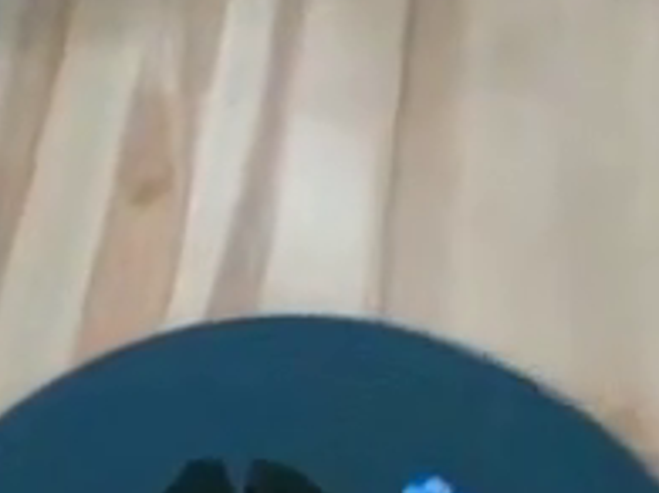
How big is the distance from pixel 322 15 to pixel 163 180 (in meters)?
0.13

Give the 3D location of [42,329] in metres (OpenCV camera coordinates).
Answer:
(-0.139, 0.040, 0.518)

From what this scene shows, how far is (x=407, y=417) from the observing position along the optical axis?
480mm

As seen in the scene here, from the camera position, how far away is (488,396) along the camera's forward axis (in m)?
0.48

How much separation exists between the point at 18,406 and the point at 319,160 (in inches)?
7.56

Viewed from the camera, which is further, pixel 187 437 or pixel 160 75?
pixel 160 75

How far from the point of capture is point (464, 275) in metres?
0.52

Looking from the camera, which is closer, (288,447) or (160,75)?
(288,447)

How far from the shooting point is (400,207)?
54.2 centimetres

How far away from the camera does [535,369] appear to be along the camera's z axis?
494 mm

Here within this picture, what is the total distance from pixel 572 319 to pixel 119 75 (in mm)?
269

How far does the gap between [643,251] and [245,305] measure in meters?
0.18

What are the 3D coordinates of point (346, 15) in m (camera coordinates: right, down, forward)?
(0.006, -0.123, 0.608)

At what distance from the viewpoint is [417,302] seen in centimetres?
51.5

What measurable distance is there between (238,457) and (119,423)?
0.06 metres

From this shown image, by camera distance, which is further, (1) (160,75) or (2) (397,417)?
(1) (160,75)

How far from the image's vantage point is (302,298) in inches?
20.45

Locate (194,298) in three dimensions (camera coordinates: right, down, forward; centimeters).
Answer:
(-6.5, 2.5, 52.2)

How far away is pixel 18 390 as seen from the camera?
1.643ft

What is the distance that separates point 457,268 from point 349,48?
0.14 m

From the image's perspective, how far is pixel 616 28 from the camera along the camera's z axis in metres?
0.59
